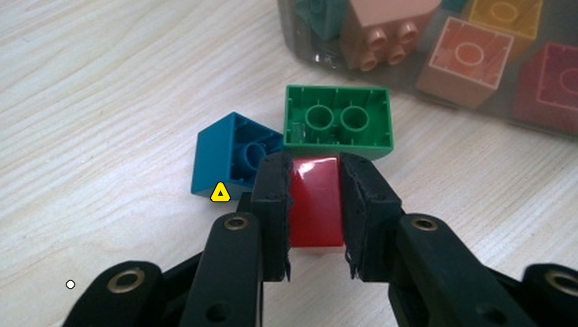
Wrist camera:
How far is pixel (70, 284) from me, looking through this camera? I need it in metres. Approx. 0.136 metres
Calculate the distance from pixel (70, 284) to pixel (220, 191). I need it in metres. Approx. 0.083 metres
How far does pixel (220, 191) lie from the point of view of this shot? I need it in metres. Approx. 0.131 metres
